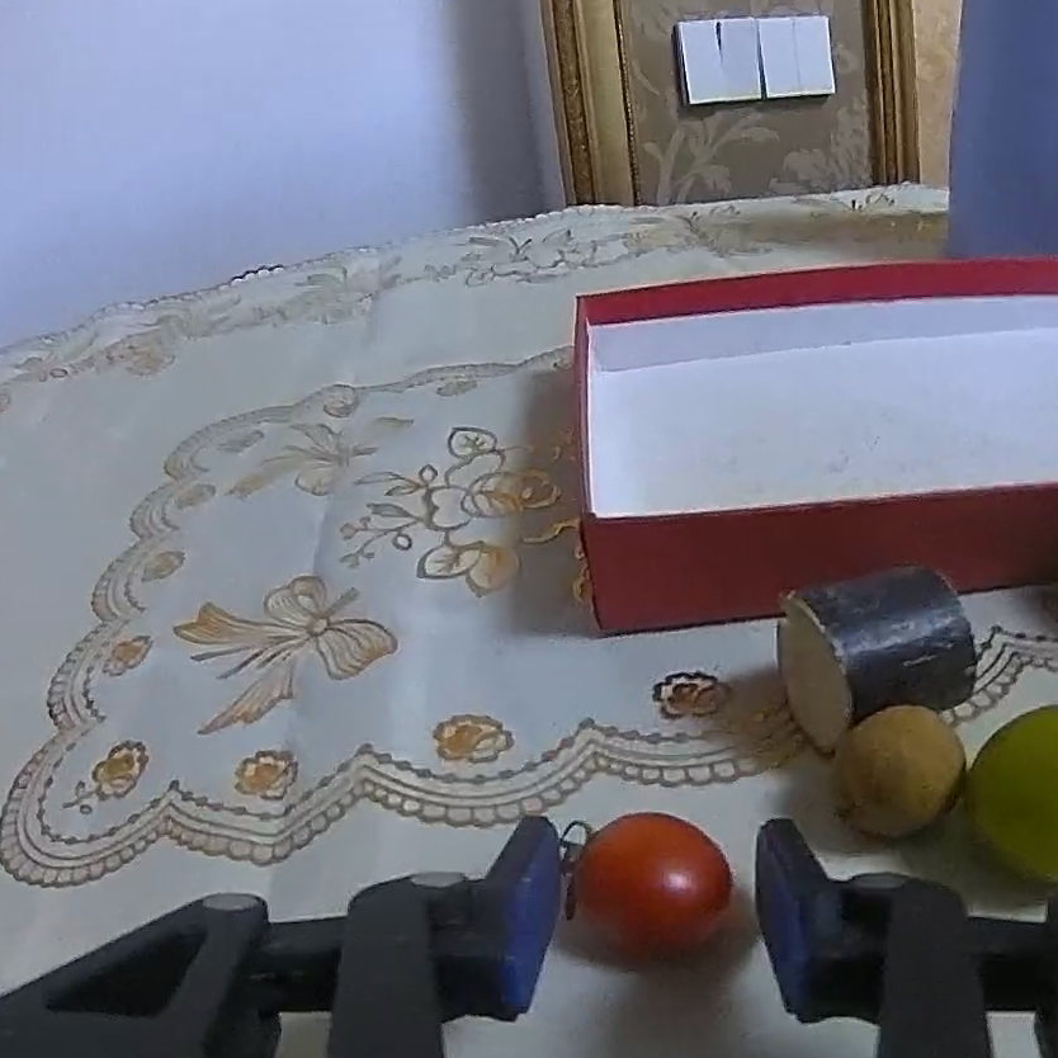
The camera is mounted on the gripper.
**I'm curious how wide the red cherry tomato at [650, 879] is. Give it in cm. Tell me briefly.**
2.8 centimeters wide.

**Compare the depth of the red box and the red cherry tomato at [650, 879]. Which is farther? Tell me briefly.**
The red box is further away.

